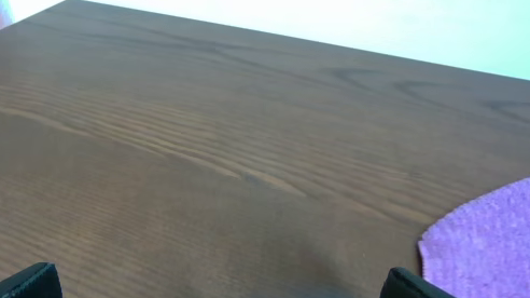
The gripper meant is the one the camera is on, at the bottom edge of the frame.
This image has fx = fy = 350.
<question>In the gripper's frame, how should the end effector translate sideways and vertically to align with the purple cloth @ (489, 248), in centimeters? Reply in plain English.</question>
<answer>The sideways and vertical offset from the gripper's axis to the purple cloth @ (489, 248) is 21.8 cm to the right and 11.4 cm down.</answer>
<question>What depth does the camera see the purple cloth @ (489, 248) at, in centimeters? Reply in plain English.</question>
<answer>The purple cloth lies at roughly 27.8 cm from the camera.</answer>
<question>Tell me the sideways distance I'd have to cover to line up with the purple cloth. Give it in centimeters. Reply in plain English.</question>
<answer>For the fingers to line up with the purple cloth, the hand should shift 21.8 cm to the right.</answer>
